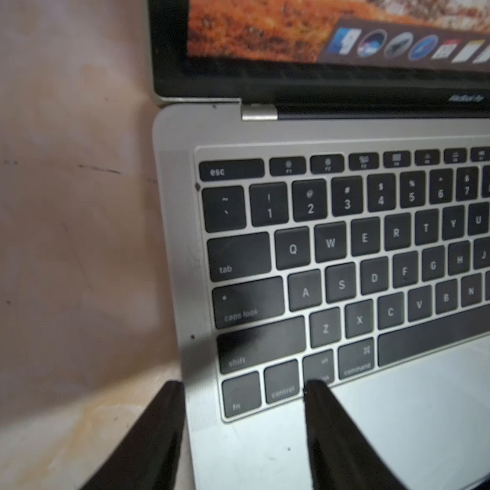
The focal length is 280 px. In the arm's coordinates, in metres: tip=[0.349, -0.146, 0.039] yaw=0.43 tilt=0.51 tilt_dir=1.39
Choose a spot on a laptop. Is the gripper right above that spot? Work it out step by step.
Laptop: pixel (388, 148)
Where the gripper would land: (224, 364)
Offset right in the image ≈ 0.079 m
Offset up in the image ≈ 0.088 m
Image right, in the arm's axes = (cos(yaw), sin(yaw)) = (cos(0.43), sin(0.43)) = (0.909, 0.417)
Image up, in the arm's axes = (-sin(yaw), cos(yaw)) = (-0.417, 0.909)
Move = offset right × image right + offset up × image up = 0.079 × (0.909, 0.417) + 0.088 × (-0.417, 0.909) = (0.035, 0.113) m
Target = tip + move = (0.349, -0.146) + (0.035, 0.113) = (0.384, -0.033) m
Distance to move = √(0.035² + 0.113²) = 0.118 m
Lined up (within 0.02 m)? 0.118 ≥ 0.02, so no
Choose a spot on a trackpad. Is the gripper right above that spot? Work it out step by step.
Trackpad: pixel (442, 414)
Where the gripper would land: (224, 364)
Offset right in the image ≈ 0.131 m
Offset up in the image ≈ -0.049 m
Image right, in the arm's axes = (cos(yaw), sin(yaw)) = (cos(0.43), sin(0.43)) = (0.909, 0.417)
Image up, in the arm's axes = (-sin(yaw), cos(yaw)) = (-0.417, 0.909)
Move = offset right × image right + offset up × image up = 0.131 × (0.909, 0.417) + (-0.049) × (-0.417, 0.909) = (0.140, 0.010) m
Target = tip + move = (0.349, -0.146) + (0.140, 0.010) = (0.489, -0.136) m
Distance to move = √(0.140² + 0.010²) = 0.140 m
Lined up (within 0.02 m)? 0.140 ≥ 0.02, so no
